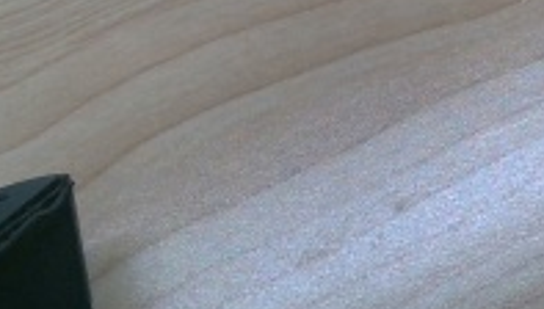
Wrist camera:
(1) dist the spot at pixel (x=56, y=67) to the spot at pixel (x=183, y=268)?
A) 1 inch
B) 2 inches
Solution: B) 2 inches
(2) Let me check the distance from the spot at pixel (x=28, y=42) to the spot at pixel (x=280, y=122).
A) 2 inches
B) 1 inch
Solution: A) 2 inches
(3) i need the depth for the spot at pixel (x=183, y=268)
A) 13 inches
B) 4 inches
C) 6 inches
D) 9 inches
Solution: B) 4 inches
(4) Give me the depth of the spot at pixel (x=95, y=238).
A) 2 inches
B) 4 inches
C) 8 inches
Solution: B) 4 inches
(5) How much is the distance from the spot at pixel (x=346, y=89) to the spot at pixel (x=95, y=238)?
A) 2 inches
B) 7 inches
C) 4 inches
Solution: A) 2 inches
